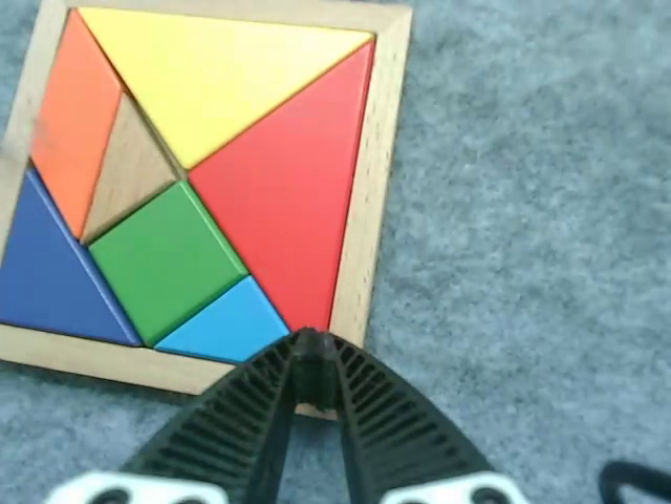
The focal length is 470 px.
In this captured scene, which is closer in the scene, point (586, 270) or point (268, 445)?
point (268, 445)

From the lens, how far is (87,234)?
0.14 m

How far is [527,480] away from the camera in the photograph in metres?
0.12

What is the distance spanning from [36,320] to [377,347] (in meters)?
0.10

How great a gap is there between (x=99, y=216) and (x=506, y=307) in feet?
0.39

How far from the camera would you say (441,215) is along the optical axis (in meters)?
0.14

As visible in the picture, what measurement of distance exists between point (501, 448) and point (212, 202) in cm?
10.4

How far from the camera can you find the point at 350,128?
134 millimetres

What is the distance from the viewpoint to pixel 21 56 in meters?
0.16

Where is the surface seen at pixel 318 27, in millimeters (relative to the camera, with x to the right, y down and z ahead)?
(-9, -66, 140)

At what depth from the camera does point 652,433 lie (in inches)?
4.88

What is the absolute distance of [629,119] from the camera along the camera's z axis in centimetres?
13.4

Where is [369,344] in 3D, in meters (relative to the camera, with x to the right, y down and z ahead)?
(0.006, 0.026, 0.134)

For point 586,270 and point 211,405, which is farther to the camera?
point 586,270

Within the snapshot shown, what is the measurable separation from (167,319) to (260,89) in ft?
0.23

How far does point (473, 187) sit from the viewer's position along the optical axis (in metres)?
0.14

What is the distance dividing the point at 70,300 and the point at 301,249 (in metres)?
0.07

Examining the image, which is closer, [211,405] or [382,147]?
[211,405]

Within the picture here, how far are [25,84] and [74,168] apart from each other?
0.113ft

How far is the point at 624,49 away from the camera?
137 mm

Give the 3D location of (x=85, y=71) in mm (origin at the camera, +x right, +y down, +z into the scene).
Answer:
(-81, -55, 146)
